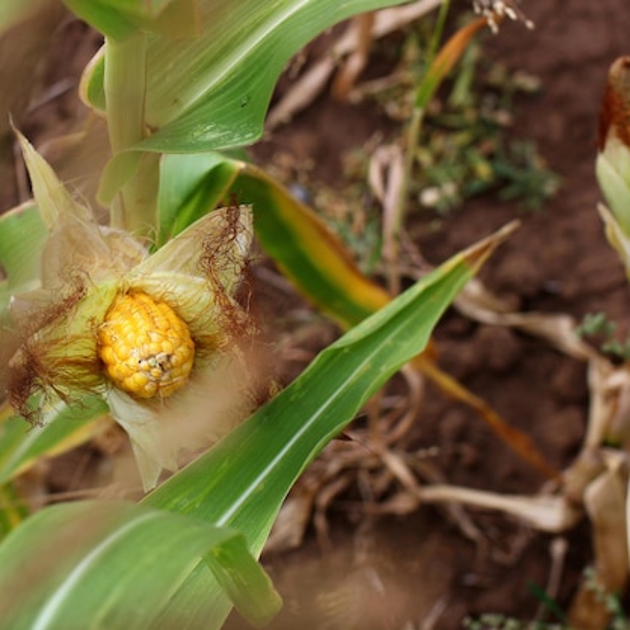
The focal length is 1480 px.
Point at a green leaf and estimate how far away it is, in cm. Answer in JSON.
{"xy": [272, 231], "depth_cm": 76.5}
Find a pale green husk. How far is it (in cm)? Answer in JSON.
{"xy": [123, 271], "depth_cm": 61.0}
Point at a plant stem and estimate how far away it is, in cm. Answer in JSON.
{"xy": [130, 133], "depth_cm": 60.1}
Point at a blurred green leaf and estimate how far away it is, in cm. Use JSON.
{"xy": [14, 449], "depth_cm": 76.6}
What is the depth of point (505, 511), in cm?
85.7
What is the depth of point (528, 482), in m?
0.876
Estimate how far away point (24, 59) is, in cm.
31.7
